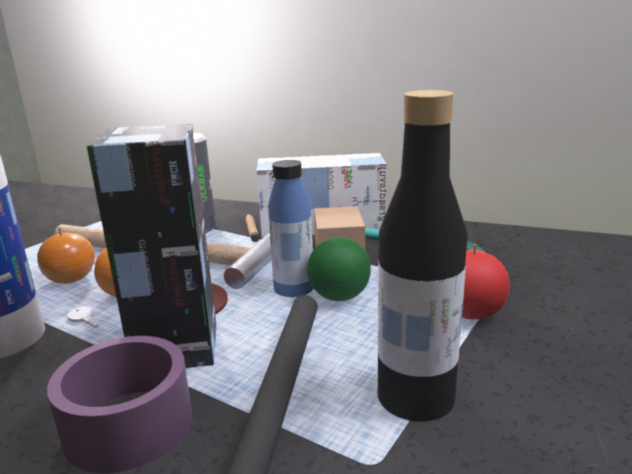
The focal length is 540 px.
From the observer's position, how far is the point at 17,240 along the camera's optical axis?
49.0 centimetres

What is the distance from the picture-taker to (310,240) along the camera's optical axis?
22.42 inches

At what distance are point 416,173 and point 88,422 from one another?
0.263 metres

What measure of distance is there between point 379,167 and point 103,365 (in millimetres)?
428

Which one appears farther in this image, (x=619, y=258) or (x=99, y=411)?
(x=619, y=258)

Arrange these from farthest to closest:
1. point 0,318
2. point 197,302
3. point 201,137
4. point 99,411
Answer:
1. point 201,137
2. point 0,318
3. point 197,302
4. point 99,411

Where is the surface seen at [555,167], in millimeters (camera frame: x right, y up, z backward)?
(400, 115, -902)

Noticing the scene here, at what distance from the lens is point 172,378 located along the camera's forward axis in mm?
377

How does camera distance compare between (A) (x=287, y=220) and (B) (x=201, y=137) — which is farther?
(B) (x=201, y=137)

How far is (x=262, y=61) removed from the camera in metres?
1.012

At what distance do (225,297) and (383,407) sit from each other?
0.230 meters

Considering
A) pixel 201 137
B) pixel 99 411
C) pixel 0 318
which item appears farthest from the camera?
pixel 201 137

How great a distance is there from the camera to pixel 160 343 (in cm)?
42.0

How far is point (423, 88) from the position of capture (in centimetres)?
92.9

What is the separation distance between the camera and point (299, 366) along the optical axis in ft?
1.446

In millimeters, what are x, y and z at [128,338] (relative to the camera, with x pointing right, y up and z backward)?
(-148, -80, -428)

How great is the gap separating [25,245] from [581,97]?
85.6cm

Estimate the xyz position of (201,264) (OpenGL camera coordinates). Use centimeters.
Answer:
(-9.2, -2.2, -43.4)

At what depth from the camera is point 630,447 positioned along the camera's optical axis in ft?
1.206

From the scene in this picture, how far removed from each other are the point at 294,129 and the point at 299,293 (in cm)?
53.3

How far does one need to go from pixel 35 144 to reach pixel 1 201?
3.044ft

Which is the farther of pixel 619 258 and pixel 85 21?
pixel 85 21

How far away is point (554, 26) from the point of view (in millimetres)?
828
